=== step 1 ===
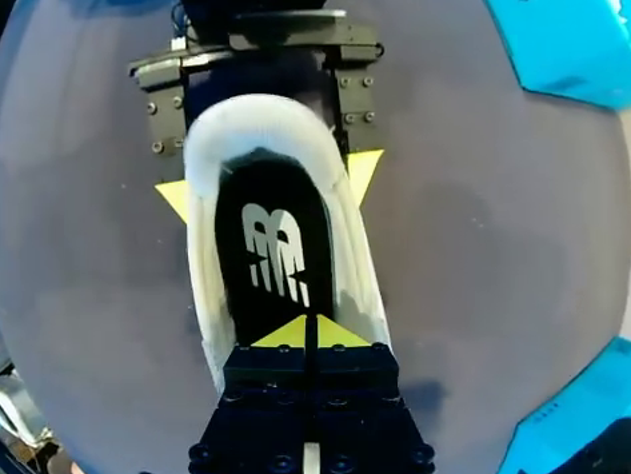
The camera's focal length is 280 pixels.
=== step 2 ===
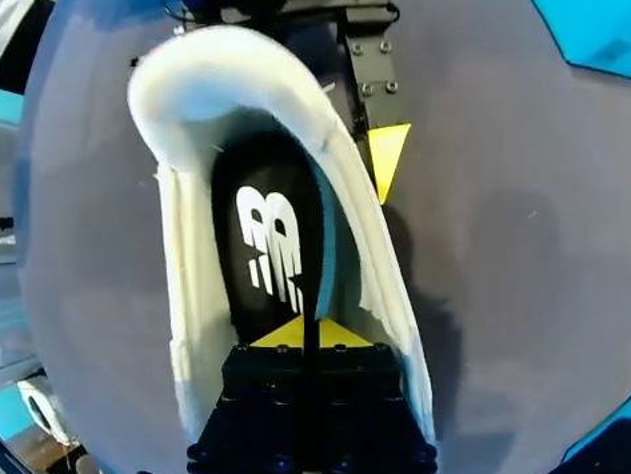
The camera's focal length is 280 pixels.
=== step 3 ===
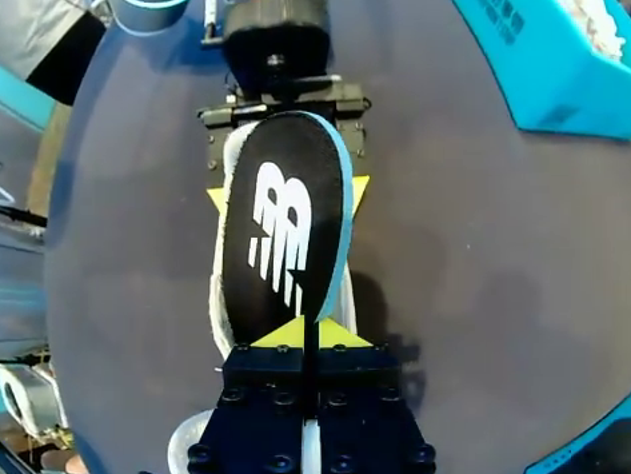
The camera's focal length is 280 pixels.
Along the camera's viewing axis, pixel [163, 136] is 0.274 meters out.
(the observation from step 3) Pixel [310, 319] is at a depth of 0.112 meters.
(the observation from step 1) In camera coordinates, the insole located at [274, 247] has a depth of 0.134 meters.
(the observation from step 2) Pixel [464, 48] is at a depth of 0.145 meters.
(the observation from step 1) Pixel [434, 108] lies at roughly 0.188 meters from the camera.
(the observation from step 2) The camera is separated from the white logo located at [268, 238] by 0.116 meters.
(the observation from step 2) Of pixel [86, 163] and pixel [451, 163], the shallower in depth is pixel [451, 163].
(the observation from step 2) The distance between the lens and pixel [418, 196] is 0.156 meters.
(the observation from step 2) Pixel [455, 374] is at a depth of 0.159 meters.
